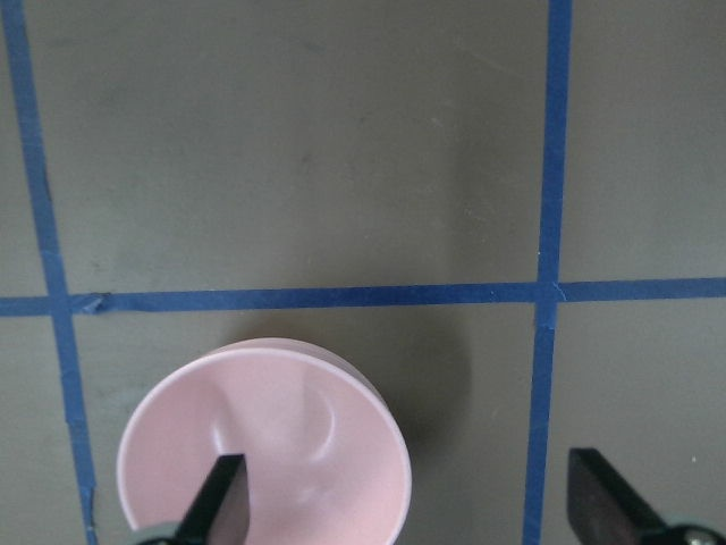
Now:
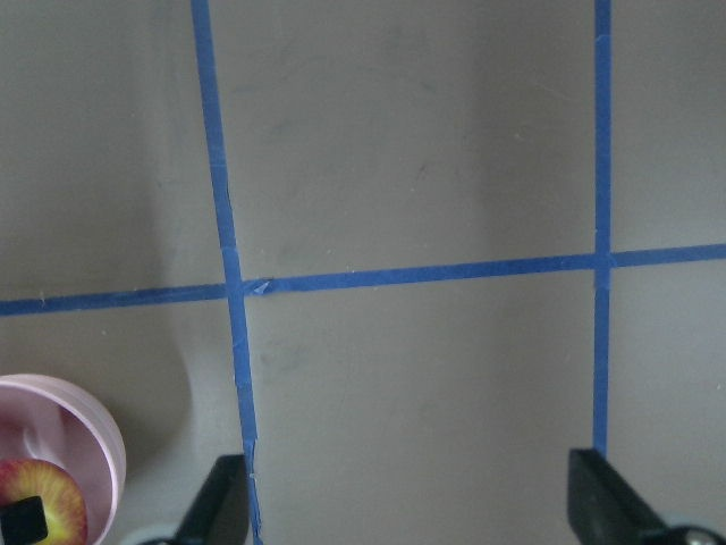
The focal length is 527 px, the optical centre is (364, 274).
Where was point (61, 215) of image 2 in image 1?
out of view
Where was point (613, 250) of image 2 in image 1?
[562, 279]
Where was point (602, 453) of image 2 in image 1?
[536, 533]
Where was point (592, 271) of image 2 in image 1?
[533, 306]
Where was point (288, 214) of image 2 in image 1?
[126, 211]
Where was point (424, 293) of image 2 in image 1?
[307, 323]
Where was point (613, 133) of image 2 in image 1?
[569, 121]
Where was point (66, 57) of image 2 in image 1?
out of view
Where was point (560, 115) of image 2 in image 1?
[497, 93]
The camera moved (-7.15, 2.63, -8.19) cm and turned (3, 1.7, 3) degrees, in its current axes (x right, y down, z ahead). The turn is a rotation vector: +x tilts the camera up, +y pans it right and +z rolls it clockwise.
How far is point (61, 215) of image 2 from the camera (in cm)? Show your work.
Match in image 1: out of view, so can't triangulate
Estimated depth ≈ 31.6 cm
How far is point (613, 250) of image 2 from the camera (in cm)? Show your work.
Match in image 1: (562, 279)
Lens distortion: small
Corrected for the turn = (562, 279) rotated by (-3, -1.7, -3) degrees = (545, 297)
Shift in x = 545 - 613 = -68 px
Pixels from centre = 545 - 364 = 181 px
Depth = (focal length × move right - pixels from centre × move ahead) / shift = (527 × (-7.15) - 181 × (-8.19)) / (-68) = (-3768.05 - (-1482.39)) / (-68) = -2285.66 / (-68) = 33.6 cm
